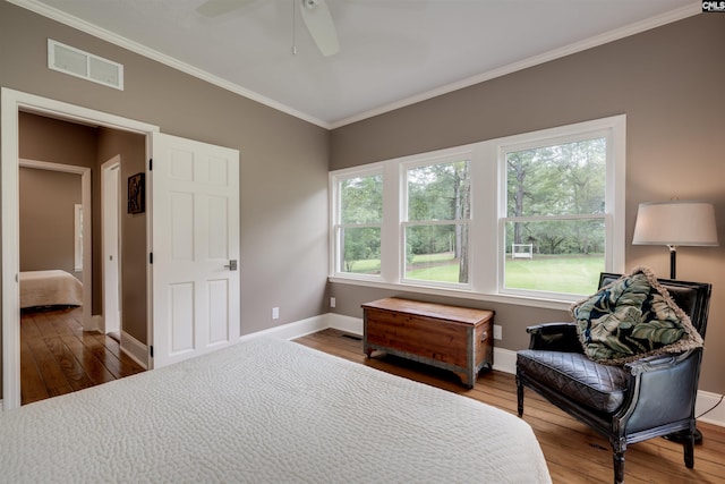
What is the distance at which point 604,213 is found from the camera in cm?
245

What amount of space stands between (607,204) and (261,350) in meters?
2.78

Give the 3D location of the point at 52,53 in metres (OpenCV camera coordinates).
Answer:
(-2.17, -1.32, 2.13)

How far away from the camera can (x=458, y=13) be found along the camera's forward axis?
2131 millimetres

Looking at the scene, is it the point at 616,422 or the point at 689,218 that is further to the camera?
the point at 689,218

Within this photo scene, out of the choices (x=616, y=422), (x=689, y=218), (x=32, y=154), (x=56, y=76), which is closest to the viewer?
(x=616, y=422)

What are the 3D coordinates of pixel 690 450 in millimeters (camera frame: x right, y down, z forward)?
(1778, 1130, 1649)

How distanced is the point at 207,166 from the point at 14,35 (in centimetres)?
136

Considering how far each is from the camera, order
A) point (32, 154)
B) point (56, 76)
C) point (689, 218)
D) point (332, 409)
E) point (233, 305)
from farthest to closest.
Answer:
point (32, 154), point (233, 305), point (56, 76), point (689, 218), point (332, 409)

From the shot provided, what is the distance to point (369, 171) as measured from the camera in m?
3.86

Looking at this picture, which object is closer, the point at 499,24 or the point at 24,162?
the point at 499,24

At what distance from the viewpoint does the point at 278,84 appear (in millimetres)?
3131

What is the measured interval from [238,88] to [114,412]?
3.11 meters

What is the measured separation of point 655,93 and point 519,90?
95cm

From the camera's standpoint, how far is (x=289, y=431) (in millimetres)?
912

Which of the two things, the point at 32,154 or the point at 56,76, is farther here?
the point at 32,154

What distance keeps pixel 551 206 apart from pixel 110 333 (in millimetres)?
5210

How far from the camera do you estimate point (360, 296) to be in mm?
3926

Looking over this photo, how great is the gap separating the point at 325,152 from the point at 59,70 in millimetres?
2641

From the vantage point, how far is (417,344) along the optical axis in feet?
9.29

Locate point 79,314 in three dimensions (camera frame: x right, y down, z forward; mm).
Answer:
(-4540, 1165, 4887)

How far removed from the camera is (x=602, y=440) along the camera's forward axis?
1885mm

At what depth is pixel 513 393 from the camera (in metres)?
2.44
